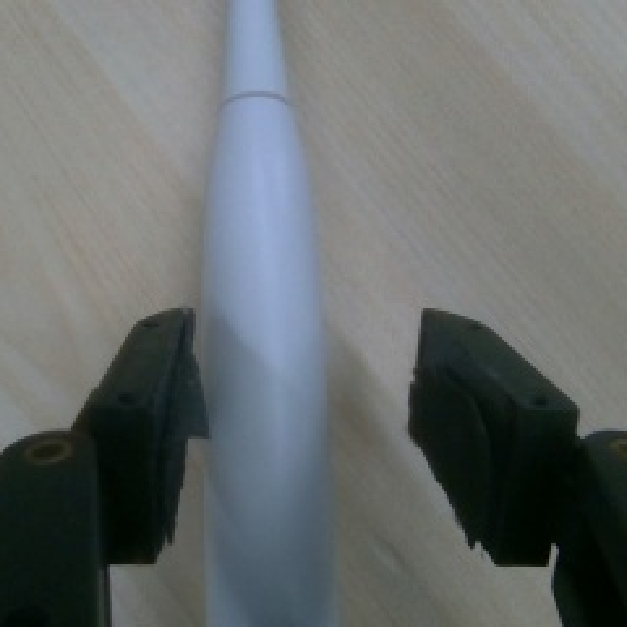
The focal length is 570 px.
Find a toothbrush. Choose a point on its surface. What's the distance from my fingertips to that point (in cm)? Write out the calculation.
Where the fingertips would meet: at (297, 346), depth ≈ 11.2 cm
Toothbrush: at (270, 523), depth ≈ 8.9 cm
Forward = object depth - fingertip depth = 8.9 - 11.2 = -2.3 cm
Right of the fingertips ≈ -0.6 cm
Down from the fingertips ≈ 2.7 cm
Straight-line distance = sqrt(forward^2 + right^2 + down^2) = sqrt((-2.3)^2 + (-0.6)^2 + 2.7^2) = 3.6 cm
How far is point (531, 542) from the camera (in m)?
0.07
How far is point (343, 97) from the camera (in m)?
0.14
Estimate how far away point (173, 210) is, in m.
0.14
